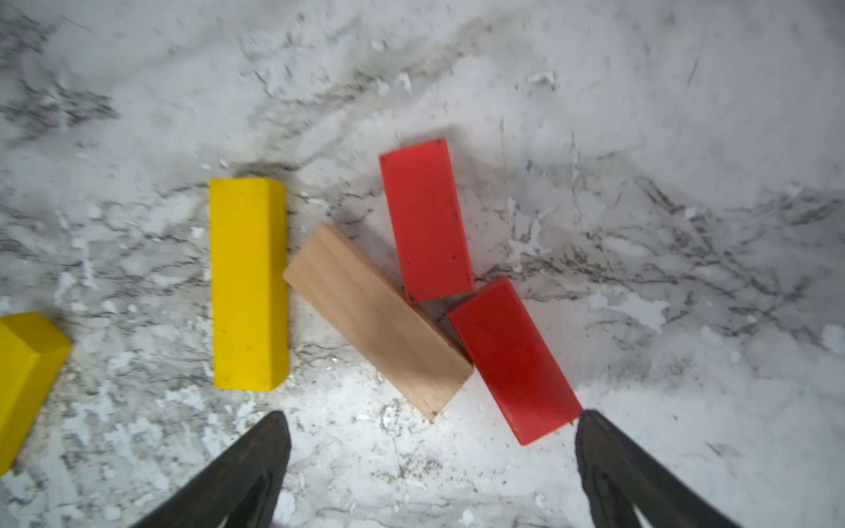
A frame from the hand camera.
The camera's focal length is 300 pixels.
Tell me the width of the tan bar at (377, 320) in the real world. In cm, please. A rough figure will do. 3cm
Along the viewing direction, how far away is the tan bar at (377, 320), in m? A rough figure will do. 0.13m
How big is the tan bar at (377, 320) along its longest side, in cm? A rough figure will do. 9cm
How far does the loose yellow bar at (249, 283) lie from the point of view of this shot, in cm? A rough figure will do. 13cm
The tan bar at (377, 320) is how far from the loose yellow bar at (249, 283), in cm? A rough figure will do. 6cm
